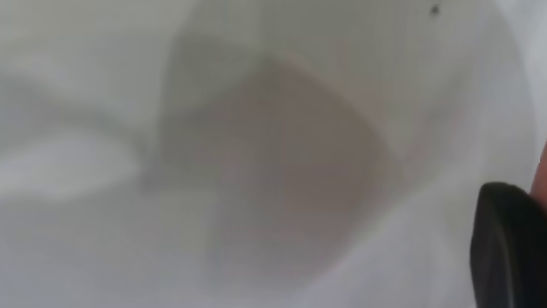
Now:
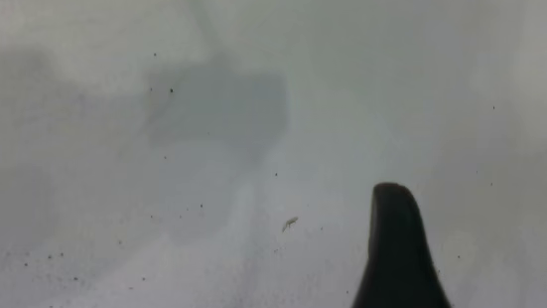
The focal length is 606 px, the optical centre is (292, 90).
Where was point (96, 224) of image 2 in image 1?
out of view
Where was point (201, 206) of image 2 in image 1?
out of view
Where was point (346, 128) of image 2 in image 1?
out of view
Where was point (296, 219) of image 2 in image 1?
out of view
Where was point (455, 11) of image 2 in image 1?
[202, 220]
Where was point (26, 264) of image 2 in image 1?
out of view
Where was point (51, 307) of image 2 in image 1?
out of view
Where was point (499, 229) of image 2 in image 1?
out of view
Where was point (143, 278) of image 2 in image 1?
out of view
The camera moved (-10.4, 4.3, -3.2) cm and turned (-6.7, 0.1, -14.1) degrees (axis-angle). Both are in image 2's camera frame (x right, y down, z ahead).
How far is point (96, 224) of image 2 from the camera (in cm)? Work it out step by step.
Same point in image 1: out of view, so can't triangulate
Depth ≈ 18.0 cm
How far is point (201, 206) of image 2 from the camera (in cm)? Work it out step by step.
Same point in image 1: out of view, so can't triangulate
Depth ≈ 19.8 cm
